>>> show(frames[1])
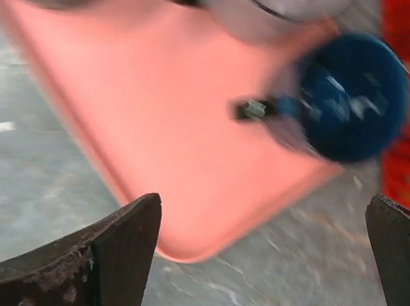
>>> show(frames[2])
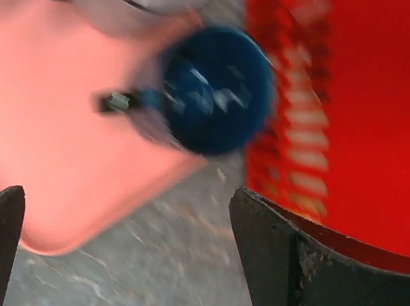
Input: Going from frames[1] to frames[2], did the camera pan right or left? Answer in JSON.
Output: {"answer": "right"}
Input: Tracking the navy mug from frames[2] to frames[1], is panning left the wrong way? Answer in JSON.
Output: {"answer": "yes"}
